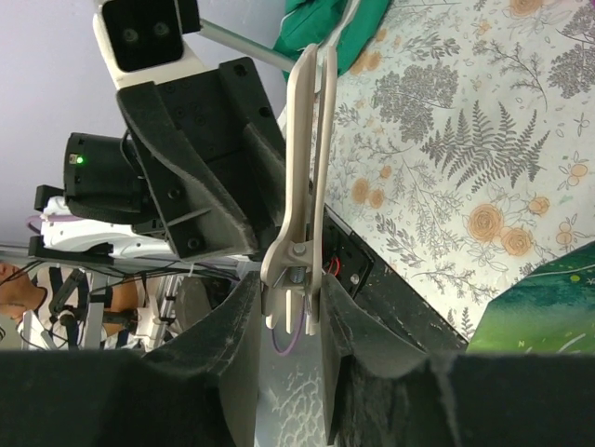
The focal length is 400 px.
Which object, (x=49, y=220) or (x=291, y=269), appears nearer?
(x=291, y=269)

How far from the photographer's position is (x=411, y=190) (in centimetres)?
51.9

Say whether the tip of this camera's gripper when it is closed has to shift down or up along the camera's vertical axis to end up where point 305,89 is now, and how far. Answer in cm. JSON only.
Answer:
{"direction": "up", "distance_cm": 5.9}

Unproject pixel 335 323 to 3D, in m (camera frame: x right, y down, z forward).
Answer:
(0.009, 0.024, 0.094)

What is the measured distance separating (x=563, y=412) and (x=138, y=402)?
0.04 meters

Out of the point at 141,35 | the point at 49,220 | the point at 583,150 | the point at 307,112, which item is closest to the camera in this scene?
the point at 307,112

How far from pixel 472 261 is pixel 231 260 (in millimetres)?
615

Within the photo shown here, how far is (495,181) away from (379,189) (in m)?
0.18

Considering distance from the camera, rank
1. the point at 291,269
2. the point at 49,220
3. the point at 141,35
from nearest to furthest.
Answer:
the point at 291,269
the point at 141,35
the point at 49,220

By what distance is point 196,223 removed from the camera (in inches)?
8.77

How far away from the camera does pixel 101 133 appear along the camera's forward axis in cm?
71.3

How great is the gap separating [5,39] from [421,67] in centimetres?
60.8

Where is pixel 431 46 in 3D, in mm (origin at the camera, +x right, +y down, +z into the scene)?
(174, -230, 523)

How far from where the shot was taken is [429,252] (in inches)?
18.87

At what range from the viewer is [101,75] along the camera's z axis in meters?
0.67

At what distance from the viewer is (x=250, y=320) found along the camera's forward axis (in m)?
0.10

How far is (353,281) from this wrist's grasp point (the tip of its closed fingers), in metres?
0.44

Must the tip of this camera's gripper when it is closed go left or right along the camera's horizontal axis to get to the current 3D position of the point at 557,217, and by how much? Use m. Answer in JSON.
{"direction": "right", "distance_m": 0.237}

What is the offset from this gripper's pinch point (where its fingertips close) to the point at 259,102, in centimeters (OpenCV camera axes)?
(-1.9, -8.9, 8.2)

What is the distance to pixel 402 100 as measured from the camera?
1.824ft

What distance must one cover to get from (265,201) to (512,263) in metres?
0.28

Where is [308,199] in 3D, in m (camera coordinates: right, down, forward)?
(0.004, -0.008, 0.139)

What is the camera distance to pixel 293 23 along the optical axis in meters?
0.66

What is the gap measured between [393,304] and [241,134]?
353mm

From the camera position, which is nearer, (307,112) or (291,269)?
(307,112)

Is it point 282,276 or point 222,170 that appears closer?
point 282,276

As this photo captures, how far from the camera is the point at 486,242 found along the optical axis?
16.49 inches
